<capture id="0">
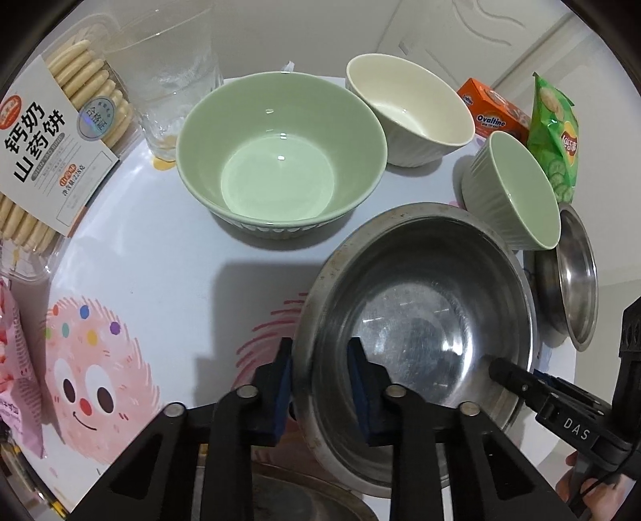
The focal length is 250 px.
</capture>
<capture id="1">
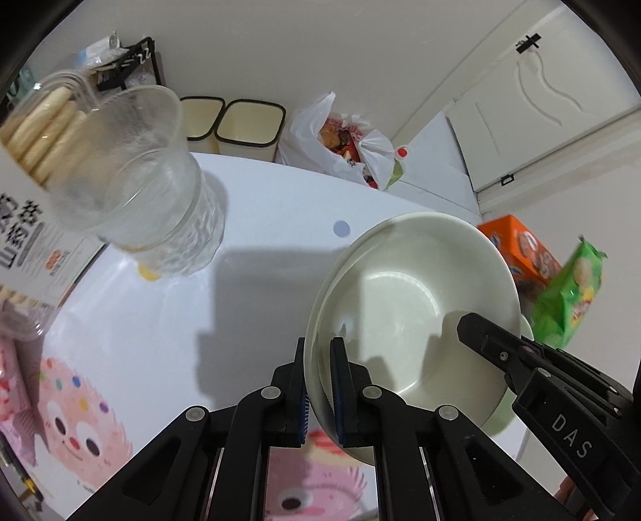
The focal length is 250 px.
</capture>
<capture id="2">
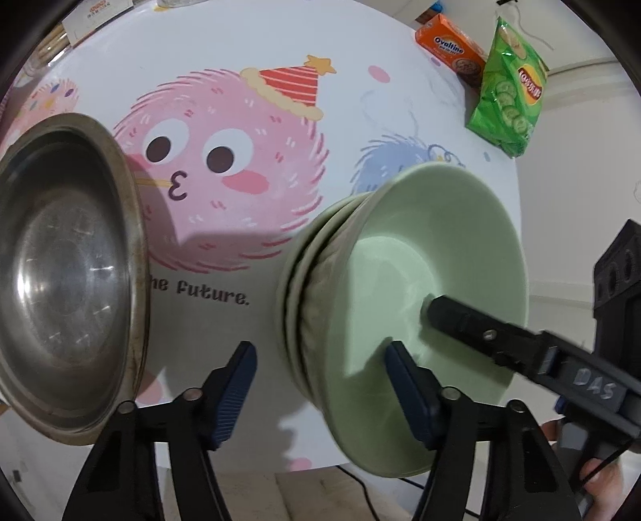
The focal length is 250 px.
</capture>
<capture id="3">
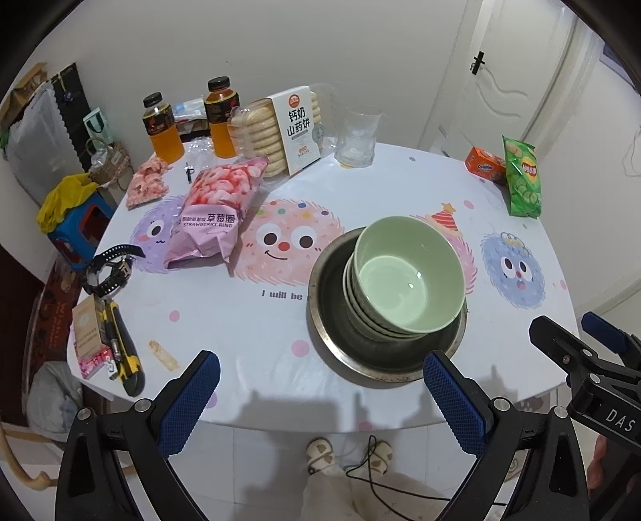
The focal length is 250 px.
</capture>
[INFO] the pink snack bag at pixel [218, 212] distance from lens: 0.286 meters
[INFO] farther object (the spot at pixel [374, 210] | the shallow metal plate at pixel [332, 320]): The spot at pixel [374, 210]
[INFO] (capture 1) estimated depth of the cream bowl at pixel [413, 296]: 0.138 meters
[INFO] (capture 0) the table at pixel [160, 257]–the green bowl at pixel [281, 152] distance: 0.123 meters
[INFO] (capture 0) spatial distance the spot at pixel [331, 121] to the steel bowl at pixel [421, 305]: 0.156 meters
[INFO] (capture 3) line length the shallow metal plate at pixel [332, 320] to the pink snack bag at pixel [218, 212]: 0.195 meters
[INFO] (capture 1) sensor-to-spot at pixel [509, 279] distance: 0.096 meters
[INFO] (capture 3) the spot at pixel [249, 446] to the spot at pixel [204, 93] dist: 1.487 meters
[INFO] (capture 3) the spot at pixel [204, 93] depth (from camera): 0.749 meters
